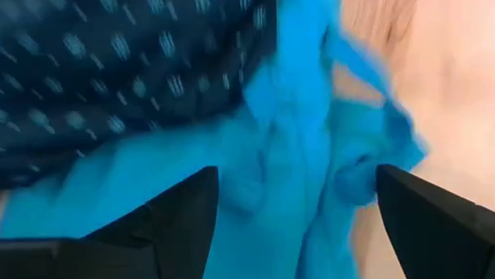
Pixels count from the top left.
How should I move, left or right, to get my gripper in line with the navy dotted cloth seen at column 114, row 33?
Left.
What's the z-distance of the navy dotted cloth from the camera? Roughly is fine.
4 inches.
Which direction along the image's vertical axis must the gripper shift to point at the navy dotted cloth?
Up.
